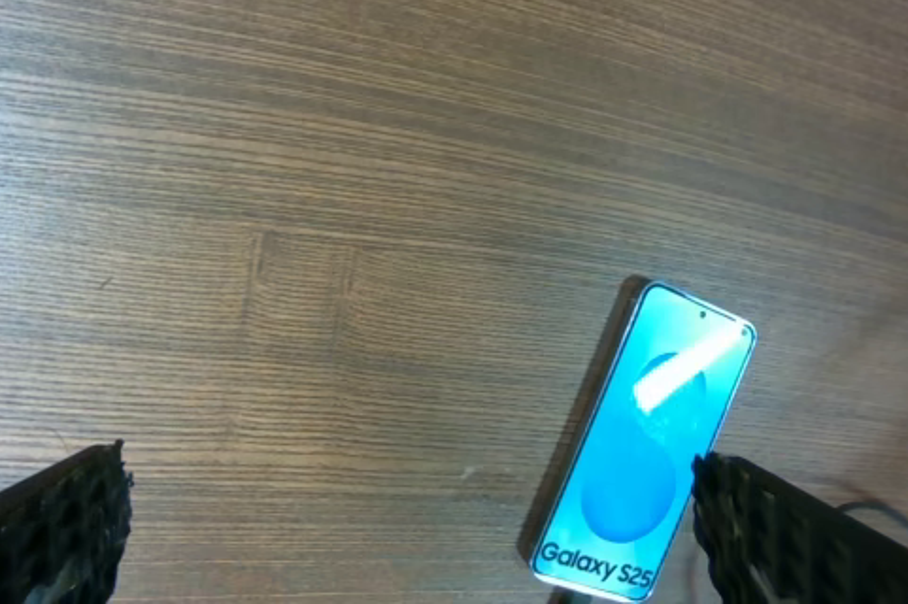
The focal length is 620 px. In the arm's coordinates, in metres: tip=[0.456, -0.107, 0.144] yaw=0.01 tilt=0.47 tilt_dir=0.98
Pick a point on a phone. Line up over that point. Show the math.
Phone: pixel (684, 342)
Spot straight below the gripper: (313, 320)
Gap right in the picture: about 0.172 m
Gap up in the picture: about -0.015 m
Picture right, in the arm's axes = (cos(yaw), sin(yaw)) = (cos(0.01), sin(0.01)) = (1.000, 0.010)
Picture up, in the arm's axes = (-sin(yaw), cos(yaw)) = (-0.010, 1.000)
Move = gap right * picture right + gap up * picture up = 0.172 * (1.000, 0.010) + (-0.015) * (-0.010, 1.000) = (0.172, -0.013) m
Target = tip + move = (0.456, -0.107) + (0.172, -0.013) = (0.628, -0.120) m
Length of the move = sqrt(0.172^2 + (-0.013)^2) = 0.172 m
Lined up before the move (within 0.02 m)? 0.172 >= 0.02, so no
